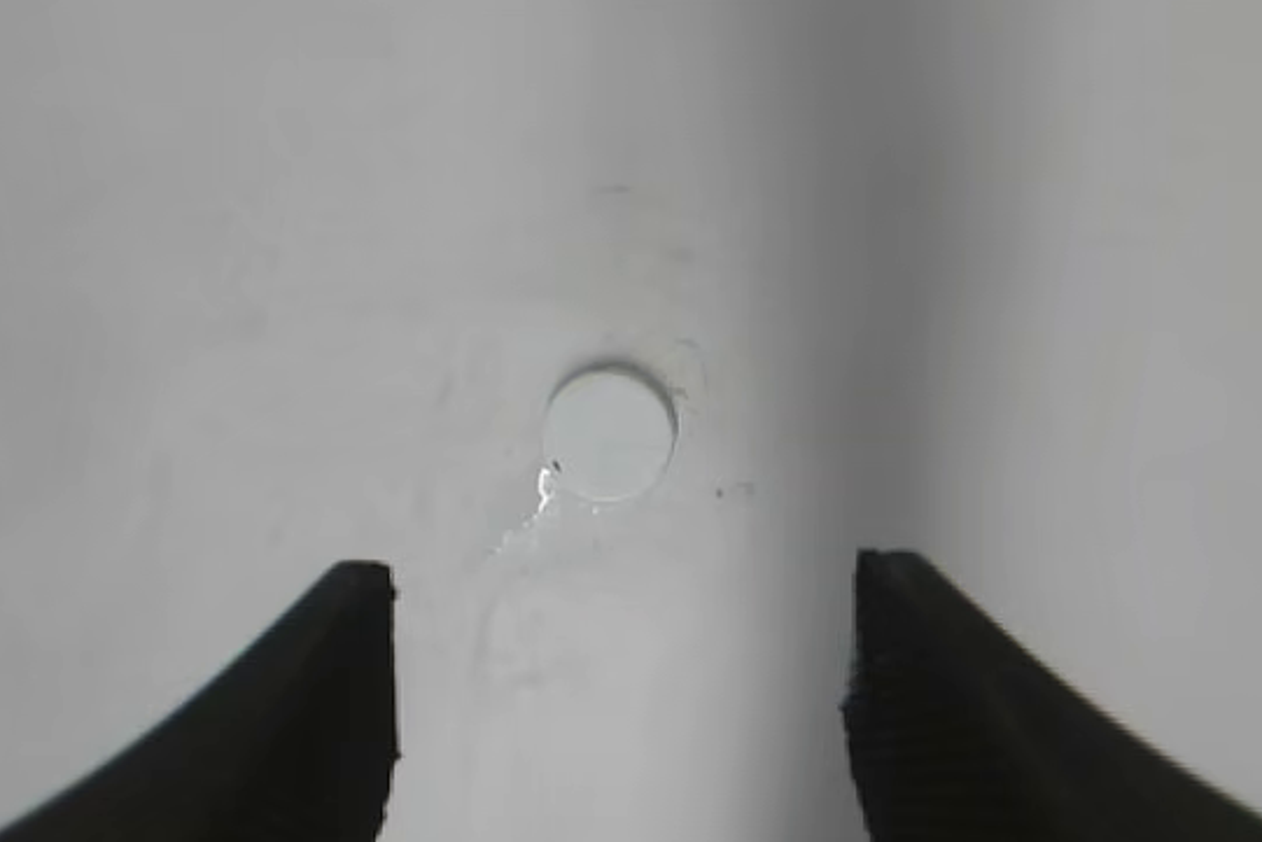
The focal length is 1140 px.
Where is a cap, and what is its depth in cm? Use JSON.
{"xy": [612, 432], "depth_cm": 32.8}
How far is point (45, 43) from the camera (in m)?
0.328
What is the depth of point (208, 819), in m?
0.074
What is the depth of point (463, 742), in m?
0.350
